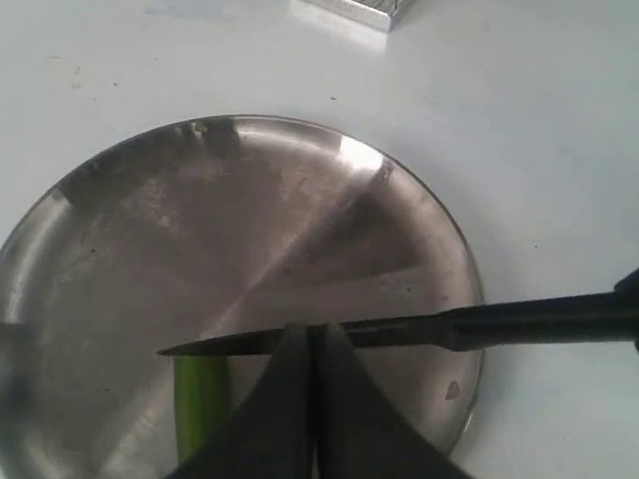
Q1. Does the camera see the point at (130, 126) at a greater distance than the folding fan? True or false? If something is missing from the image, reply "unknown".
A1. unknown

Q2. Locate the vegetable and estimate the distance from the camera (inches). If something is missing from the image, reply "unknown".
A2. (202, 396), 9.8 inches

